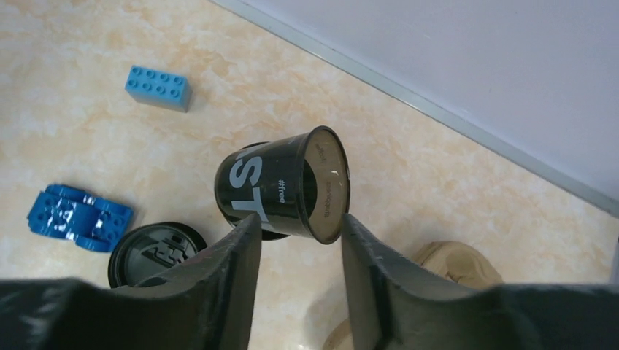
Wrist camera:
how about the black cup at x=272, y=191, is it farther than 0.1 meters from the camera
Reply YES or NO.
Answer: YES
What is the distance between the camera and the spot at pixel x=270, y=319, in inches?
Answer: 14.9 inches
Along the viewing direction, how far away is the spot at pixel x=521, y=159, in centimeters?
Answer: 47.9 centimeters
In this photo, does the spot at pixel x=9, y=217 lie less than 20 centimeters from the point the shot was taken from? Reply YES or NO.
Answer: NO
